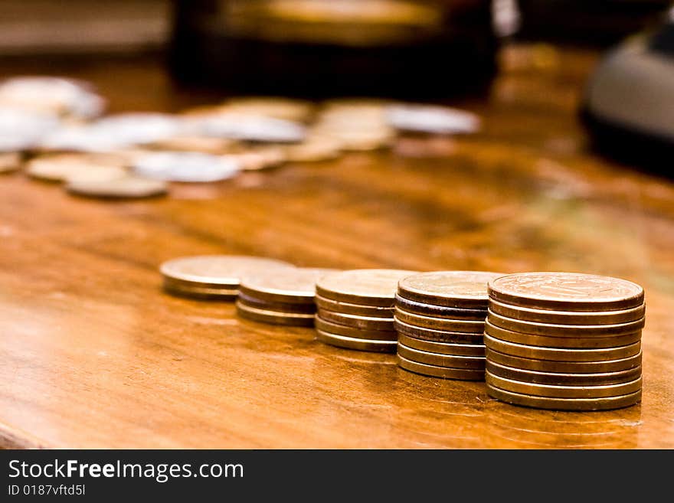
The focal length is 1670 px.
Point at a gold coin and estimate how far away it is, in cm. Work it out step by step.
Position in the image: (567, 291)
Endpoints: (489, 288), (642, 295)
Span in pixels = sqrt((642 - 489)^2 + (295 - 288)^2) = 153 px
Actual span ≈ 2.0 cm
Distance from the camera = focal length * actual span / span in pixels = 1670 * 2.0 / 153 = 21.8 cm
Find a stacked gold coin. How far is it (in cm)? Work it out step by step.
Position in the image: (564, 340)
Endpoints: (485, 334), (639, 347)
Span in pixels = sqrt((639 - 485)^2 + (347 - 334)^2) = 155 px
Actual span ≈ 2.0 cm
Distance from the camera = focal length * actual span / span in pixels = 1670 * 2.0 / 155 = 21.5 cm
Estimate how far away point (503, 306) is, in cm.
21.5
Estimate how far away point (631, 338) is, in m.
0.216
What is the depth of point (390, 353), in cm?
24.0
